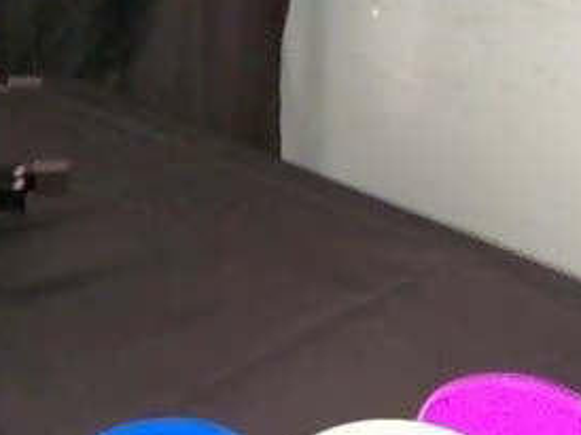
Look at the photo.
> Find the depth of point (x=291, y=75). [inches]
43.6
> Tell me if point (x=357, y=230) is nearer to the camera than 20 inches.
No
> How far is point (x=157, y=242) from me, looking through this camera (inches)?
22.8
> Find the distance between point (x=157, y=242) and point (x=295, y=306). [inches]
4.9
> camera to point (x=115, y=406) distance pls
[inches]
16.2
